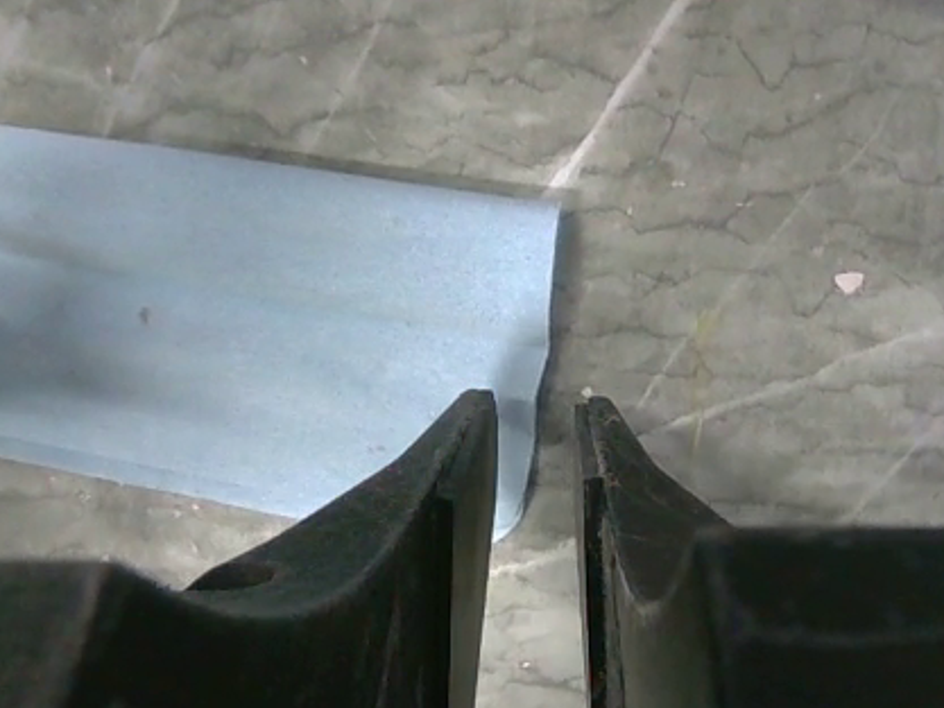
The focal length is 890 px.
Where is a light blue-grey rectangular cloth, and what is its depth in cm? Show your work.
Location: (213, 326)
Edge pixels: (151, 484), (198, 155)
Apparent span = sqrt((198 - 151)^2 + (484 - 155)^2) = 332 px
Actual span ≈ 6.5 cm
Depth = focal length * actual span / apparent span = 890 * 6.5 / 332 = 17.4 cm
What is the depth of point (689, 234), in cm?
14.9
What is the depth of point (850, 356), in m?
0.149
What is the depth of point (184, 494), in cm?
17.2
